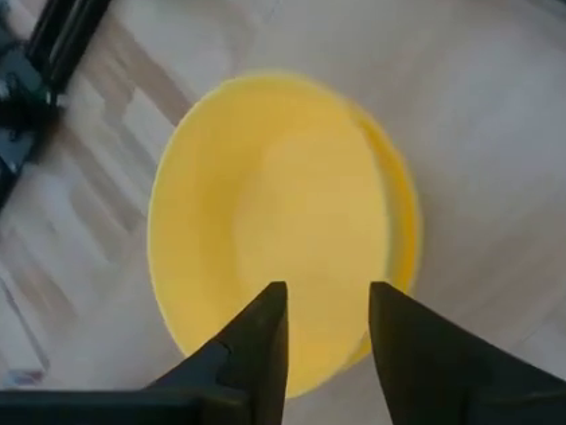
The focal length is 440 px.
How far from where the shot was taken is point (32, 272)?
0.578 metres

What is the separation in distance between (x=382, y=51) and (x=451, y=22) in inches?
1.26

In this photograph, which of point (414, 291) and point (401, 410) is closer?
point (401, 410)

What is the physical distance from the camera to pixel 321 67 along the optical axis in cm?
22.3

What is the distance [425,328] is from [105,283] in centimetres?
49.7

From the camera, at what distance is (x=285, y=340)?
0.089m

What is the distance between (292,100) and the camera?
17.9cm

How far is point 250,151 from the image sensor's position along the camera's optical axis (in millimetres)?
205

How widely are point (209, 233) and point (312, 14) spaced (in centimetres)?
12.4

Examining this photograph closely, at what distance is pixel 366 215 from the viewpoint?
0.191 m

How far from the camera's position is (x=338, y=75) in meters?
0.219

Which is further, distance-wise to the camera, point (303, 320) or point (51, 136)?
point (51, 136)

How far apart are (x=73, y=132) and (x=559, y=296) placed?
21.17 inches

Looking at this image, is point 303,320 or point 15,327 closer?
point 303,320

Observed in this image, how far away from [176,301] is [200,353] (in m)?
0.128

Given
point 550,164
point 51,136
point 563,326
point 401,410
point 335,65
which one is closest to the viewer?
point 401,410

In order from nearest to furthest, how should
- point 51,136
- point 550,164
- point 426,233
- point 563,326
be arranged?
point 550,164 → point 426,233 → point 563,326 → point 51,136

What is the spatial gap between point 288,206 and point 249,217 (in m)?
0.021

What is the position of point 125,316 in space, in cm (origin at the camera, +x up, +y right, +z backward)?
(-7.2, -10.9, -30.1)

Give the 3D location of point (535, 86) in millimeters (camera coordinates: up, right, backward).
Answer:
(51, 103, -177)

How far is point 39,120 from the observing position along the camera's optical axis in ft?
1.782

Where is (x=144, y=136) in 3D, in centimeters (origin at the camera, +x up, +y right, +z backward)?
(8.3, -15.2, -48.2)

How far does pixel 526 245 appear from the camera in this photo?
0.179 meters
